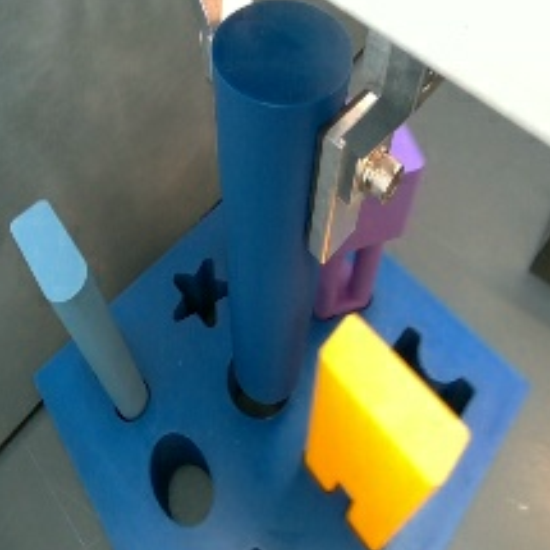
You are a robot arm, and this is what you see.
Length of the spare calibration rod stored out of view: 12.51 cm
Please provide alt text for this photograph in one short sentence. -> A robotic gripper holds a blue cylinder over a blue board with shaped holes and several coloured pegs.
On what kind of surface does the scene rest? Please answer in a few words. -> A dark grey surface
How far into the scene is the board near x=141, y=413, counting from the camera? -> 250 mm
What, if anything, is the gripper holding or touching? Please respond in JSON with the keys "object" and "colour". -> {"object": "cylinder", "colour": "blue"}
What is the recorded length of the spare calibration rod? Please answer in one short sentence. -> The recorded length of the spare calibration rod is 12.51 cm.
